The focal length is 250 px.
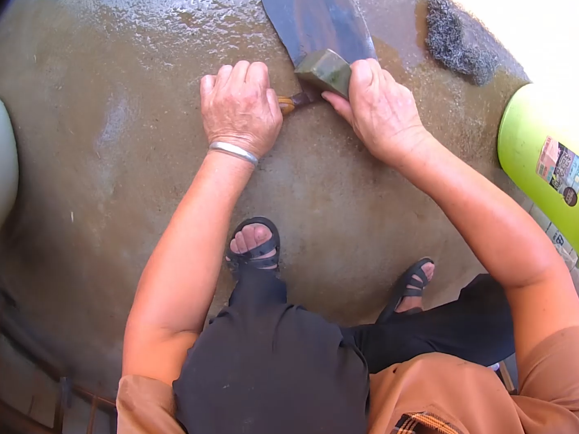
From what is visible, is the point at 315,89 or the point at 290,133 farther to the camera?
the point at 290,133

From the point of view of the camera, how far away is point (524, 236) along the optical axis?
6.79 inches

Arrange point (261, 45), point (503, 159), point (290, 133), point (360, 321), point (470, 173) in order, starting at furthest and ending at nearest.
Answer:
point (360, 321)
point (503, 159)
point (290, 133)
point (261, 45)
point (470, 173)

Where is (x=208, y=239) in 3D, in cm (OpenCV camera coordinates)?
(-8.1, 2.2, 24.1)

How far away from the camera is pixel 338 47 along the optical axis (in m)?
0.265

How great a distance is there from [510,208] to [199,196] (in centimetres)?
33.1

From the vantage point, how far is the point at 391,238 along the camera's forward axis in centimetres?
49.5

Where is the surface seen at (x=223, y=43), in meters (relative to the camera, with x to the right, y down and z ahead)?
(-0.090, -0.214, 0.251)

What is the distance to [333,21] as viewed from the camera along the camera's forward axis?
244mm

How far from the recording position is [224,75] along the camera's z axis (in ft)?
0.804

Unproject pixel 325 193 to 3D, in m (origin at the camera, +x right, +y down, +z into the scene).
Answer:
(0.059, -0.039, 0.407)

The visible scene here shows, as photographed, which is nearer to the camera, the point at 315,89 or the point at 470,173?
the point at 470,173

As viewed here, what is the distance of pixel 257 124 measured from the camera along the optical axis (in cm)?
25.6

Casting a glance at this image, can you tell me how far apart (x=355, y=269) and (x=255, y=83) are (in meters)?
0.438

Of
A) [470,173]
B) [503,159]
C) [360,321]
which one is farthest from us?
[360,321]

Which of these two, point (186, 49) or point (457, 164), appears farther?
point (186, 49)

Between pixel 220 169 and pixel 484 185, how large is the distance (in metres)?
0.284

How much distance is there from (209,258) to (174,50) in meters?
0.257

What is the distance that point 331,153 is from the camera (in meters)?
0.366

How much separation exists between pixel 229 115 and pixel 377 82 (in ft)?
0.537

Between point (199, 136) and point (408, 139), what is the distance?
0.266 meters

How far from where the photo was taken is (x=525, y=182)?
318 millimetres

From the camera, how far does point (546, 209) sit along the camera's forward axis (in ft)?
0.900
